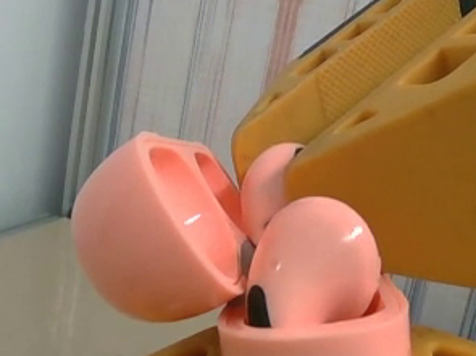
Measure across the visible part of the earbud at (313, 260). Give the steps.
Actual size ≈ 1.5 cm
Edges: (250, 266), (378, 254)
Size in the image = sqrt((378 - 250)^2 + (266 - 254)^2) = 129 px
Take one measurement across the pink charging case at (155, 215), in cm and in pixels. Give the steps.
Actual size ≈ 2.3 cm
Edges: (144, 134), (171, 319)
Size in the image = sqrt((171 - 144)^2 + (319 - 134)^2) = 187 px
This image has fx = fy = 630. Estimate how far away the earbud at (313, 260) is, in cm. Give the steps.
Distance from the camera = focal length * actual size / size in the image = 630 * 1.5 / 129 = 7.3 cm
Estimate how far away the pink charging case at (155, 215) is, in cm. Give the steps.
Distance from the camera = focal length * actual size / size in the image = 630 * 2.3 / 187 = 7.7 cm
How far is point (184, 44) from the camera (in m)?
0.82
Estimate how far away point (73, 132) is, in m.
0.87
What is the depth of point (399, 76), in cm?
9.8
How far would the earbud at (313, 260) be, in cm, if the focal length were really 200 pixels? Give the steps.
Distance from the camera = focal length * actual size / size in the image = 200 * 1.5 / 129 = 2.3 cm
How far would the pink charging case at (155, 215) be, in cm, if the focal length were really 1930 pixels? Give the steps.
Distance from the camera = focal length * actual size / size in the image = 1930 * 2.3 / 187 = 23.7 cm
